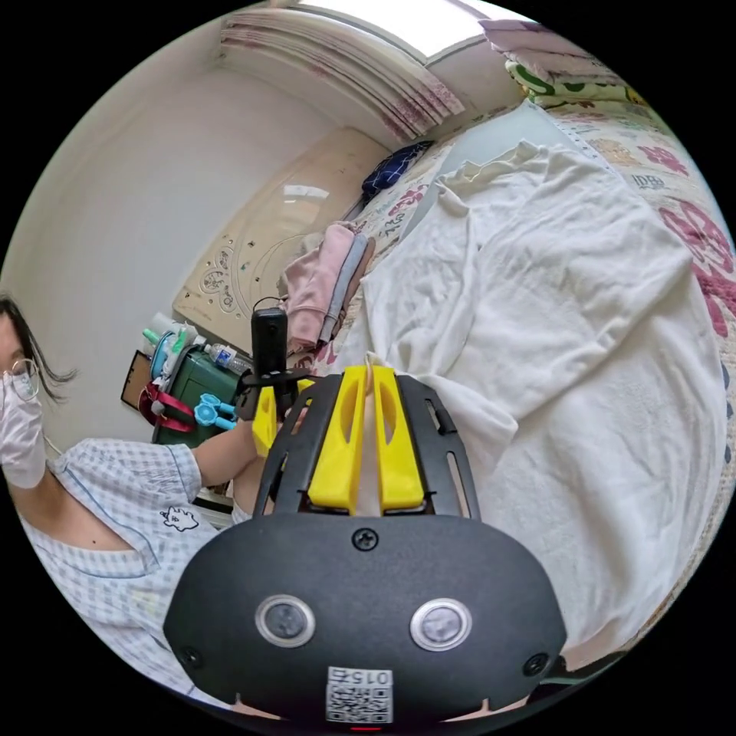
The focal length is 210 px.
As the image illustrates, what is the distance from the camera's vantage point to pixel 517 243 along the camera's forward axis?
285 mm

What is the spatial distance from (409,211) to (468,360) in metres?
0.93

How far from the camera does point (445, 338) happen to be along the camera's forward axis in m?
0.34

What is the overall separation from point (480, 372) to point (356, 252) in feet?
2.70

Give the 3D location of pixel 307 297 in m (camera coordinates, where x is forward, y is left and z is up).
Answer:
(0.761, 0.227, 0.286)

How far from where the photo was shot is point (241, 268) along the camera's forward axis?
153.9 centimetres

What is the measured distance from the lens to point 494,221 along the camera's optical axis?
1.152 feet

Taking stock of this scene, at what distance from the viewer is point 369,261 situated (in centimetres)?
90.0

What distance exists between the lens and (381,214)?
44.29 inches

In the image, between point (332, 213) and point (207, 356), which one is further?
point (332, 213)

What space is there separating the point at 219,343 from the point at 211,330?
13.0 cm

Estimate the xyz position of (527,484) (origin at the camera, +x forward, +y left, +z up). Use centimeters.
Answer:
(16.9, -16.7, -11.5)

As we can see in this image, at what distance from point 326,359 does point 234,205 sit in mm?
2033

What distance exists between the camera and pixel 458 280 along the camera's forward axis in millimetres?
366

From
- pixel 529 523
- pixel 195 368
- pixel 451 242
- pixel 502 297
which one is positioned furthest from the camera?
pixel 195 368

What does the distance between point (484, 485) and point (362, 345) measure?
406mm

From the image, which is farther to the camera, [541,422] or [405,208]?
[405,208]

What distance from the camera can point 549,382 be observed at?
189 millimetres

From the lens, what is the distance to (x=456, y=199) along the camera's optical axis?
1.472 feet

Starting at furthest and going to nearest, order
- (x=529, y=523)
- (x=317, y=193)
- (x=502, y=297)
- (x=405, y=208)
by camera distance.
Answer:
1. (x=317, y=193)
2. (x=405, y=208)
3. (x=502, y=297)
4. (x=529, y=523)

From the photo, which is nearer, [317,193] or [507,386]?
[507,386]

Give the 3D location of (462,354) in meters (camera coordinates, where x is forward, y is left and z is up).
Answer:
(0.301, -0.141, 0.028)

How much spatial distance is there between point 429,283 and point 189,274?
2.04 meters
